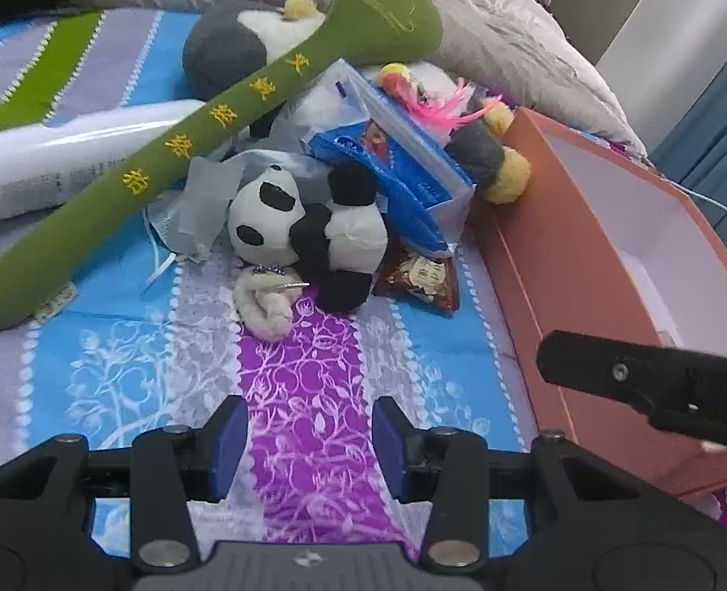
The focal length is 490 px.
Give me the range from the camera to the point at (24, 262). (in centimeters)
22.4
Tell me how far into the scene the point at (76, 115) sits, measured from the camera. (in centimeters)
33.8
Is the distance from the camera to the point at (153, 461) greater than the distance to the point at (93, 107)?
no
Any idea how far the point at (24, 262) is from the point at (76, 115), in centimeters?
18.2
